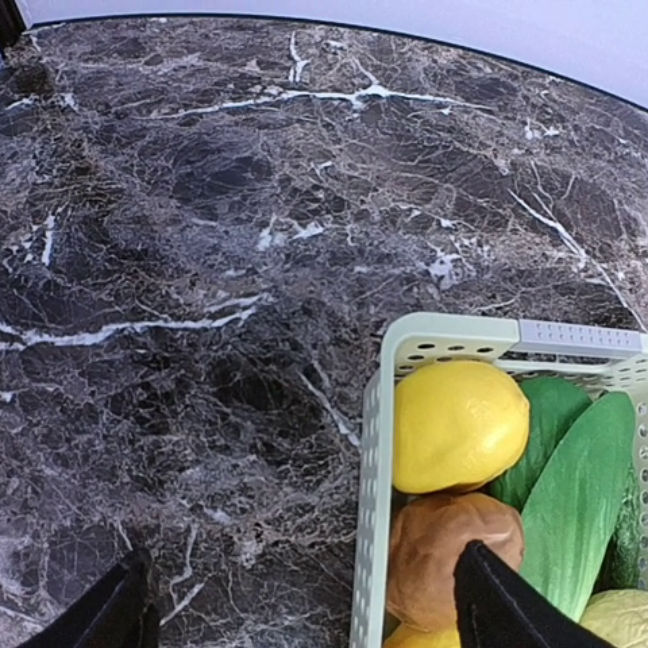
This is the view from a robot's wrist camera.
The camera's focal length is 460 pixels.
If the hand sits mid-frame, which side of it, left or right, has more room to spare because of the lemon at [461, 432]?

Left.

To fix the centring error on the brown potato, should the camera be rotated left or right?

Right.

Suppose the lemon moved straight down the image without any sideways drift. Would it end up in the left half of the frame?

No.

